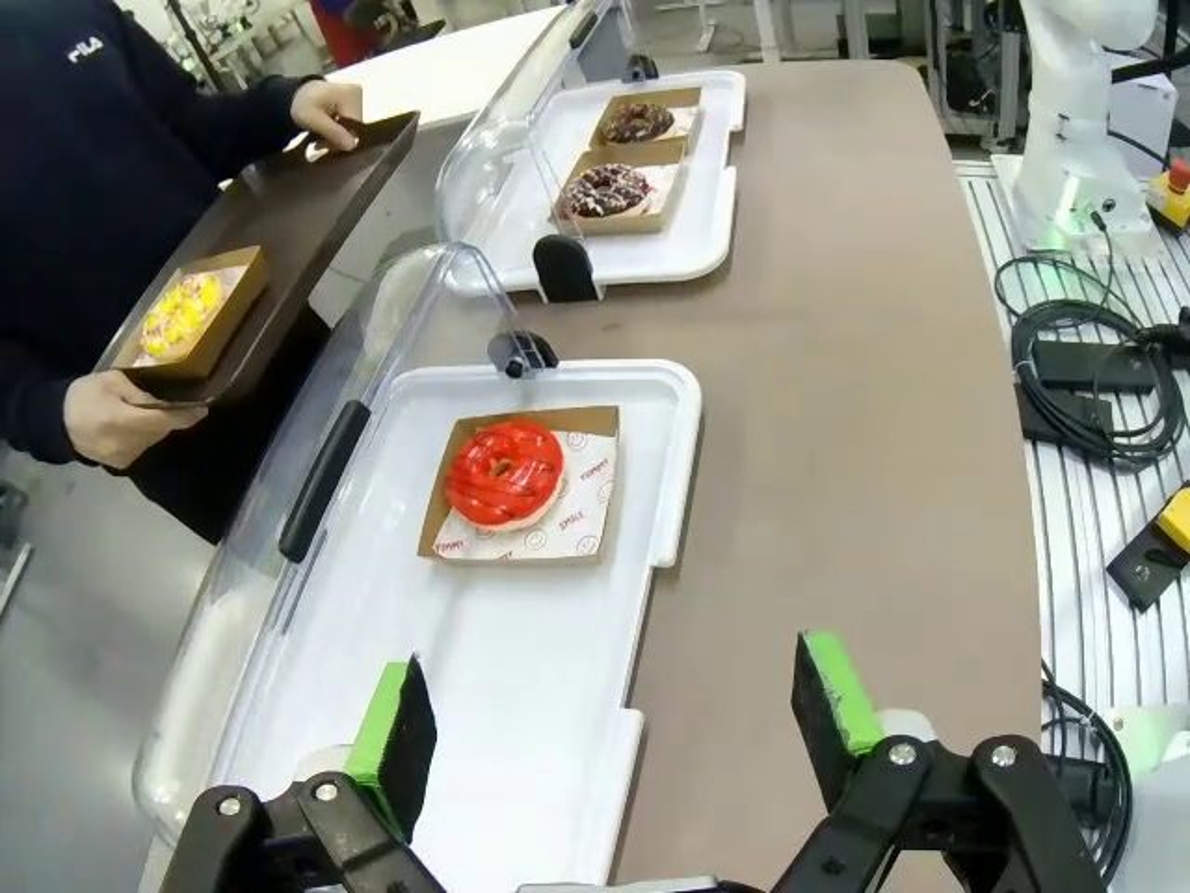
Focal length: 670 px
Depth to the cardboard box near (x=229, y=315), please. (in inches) 18.6 inches.
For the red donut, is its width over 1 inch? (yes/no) Yes.
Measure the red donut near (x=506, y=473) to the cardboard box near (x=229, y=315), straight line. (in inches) 10.1 inches.
